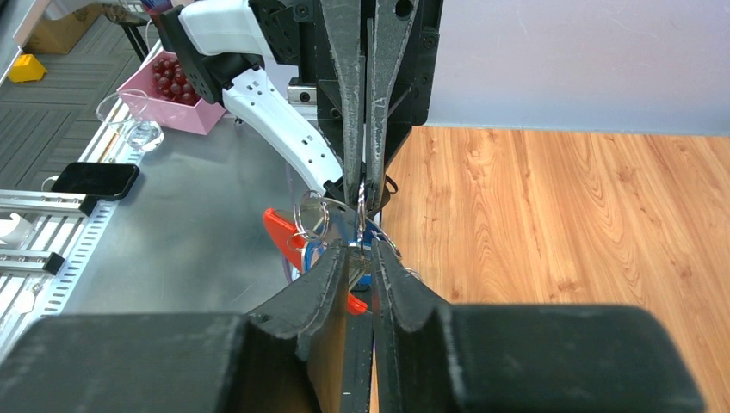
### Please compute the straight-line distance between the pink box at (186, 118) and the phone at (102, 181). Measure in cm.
~18.6 cm

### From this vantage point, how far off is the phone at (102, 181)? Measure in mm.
~665 mm

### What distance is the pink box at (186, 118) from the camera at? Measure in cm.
~70.4 cm

